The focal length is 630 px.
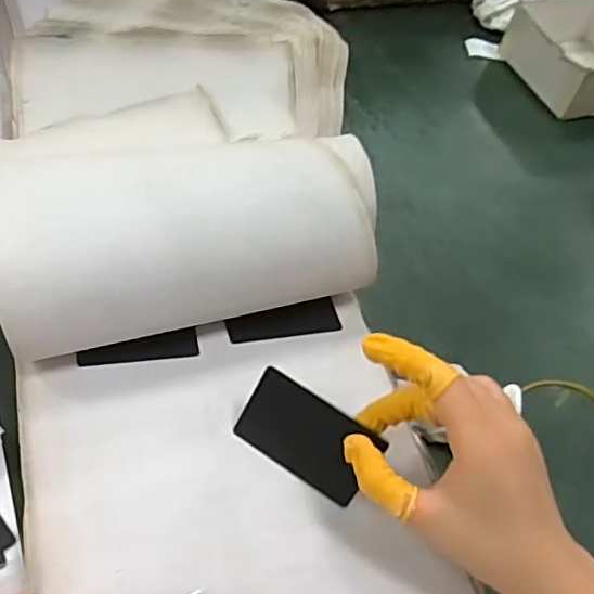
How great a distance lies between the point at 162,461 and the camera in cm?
37.5

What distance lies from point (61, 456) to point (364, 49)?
0.614 m

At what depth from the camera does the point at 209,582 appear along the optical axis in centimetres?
33.2

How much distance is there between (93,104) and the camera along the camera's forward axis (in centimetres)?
57.2

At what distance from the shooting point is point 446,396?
1.102ft

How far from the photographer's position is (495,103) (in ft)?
2.510

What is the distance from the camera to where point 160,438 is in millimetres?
386

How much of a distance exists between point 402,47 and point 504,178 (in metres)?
0.227

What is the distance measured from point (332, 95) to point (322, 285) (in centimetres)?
32.5

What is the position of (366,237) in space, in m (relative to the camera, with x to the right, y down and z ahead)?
(0.039, -0.034, 0.448)

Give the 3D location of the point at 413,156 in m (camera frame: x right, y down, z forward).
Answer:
(0.102, -0.130, 0.687)

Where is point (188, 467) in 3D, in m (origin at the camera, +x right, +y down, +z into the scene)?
(-0.071, 0.108, 0.376)

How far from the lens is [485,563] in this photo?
33.1 centimetres

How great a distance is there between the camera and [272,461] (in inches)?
15.35

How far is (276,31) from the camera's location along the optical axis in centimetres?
66.9
